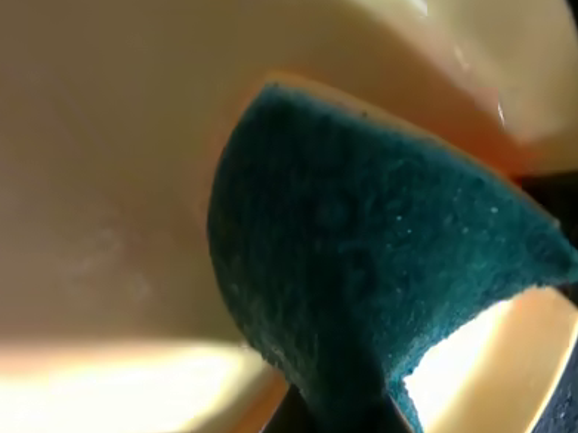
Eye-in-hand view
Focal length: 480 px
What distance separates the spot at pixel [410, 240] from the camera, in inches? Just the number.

3.3

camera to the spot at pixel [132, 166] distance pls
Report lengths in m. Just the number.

0.090

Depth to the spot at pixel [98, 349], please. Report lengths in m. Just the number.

0.096

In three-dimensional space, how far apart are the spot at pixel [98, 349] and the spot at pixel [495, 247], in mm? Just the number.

80

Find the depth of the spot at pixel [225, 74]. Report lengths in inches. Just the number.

3.6

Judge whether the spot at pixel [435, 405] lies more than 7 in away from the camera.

No

